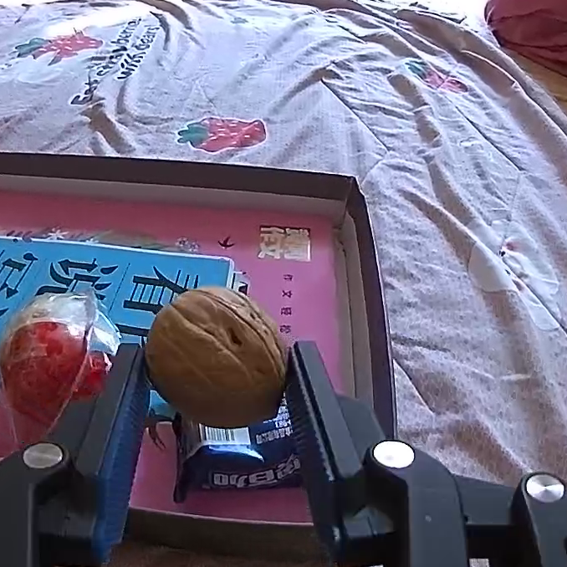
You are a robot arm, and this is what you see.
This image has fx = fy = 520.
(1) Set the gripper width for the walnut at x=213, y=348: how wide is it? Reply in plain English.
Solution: The estimated width of the walnut at x=213, y=348 is 3.0 cm.
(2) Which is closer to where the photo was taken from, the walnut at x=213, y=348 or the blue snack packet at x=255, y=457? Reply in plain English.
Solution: Of the walnut at x=213, y=348 and the blue snack packet at x=255, y=457, the camera is closer to the walnut.
